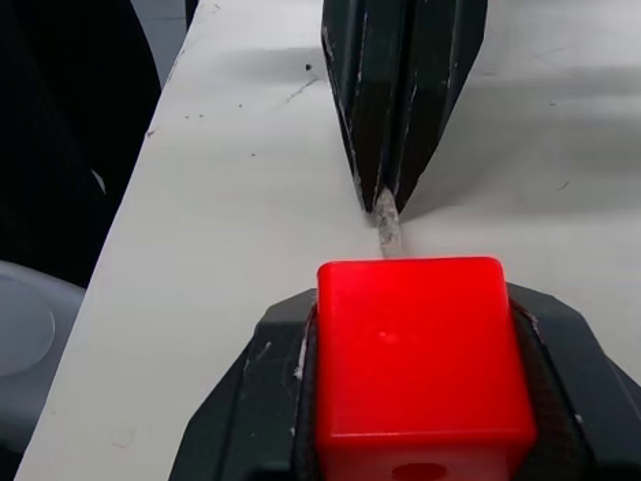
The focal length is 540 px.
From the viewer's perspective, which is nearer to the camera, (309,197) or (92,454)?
(92,454)

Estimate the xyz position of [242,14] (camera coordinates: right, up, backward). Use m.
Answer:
(-0.026, 0.075, -0.182)

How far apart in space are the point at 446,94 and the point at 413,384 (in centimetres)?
5.8

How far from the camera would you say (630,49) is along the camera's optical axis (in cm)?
15.1

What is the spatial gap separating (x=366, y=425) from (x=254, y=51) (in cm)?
13.1

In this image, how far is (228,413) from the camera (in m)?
0.064

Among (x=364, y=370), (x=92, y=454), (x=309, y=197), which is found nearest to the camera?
(x=364, y=370)

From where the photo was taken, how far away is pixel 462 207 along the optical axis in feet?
0.380

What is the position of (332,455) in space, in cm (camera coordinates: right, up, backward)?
(0.2, -2.8, -7.0)

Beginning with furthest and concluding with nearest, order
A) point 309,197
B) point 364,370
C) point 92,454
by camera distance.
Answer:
point 309,197
point 92,454
point 364,370

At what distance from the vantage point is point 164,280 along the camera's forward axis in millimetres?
117

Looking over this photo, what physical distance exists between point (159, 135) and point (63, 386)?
7.2 cm

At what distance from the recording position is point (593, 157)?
0.124m

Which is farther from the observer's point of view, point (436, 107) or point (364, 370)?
point (436, 107)

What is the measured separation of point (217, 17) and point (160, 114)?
1.94 inches

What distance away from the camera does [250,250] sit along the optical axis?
11.7cm

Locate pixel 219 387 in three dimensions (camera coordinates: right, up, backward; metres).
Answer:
(-0.013, -0.019, -0.069)

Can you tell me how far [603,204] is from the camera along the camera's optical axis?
4.53 inches

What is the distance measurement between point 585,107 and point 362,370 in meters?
0.103

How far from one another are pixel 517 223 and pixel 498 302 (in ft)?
0.131

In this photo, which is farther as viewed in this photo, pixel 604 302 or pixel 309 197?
pixel 309 197

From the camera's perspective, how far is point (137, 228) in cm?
12.8

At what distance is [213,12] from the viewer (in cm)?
18.5
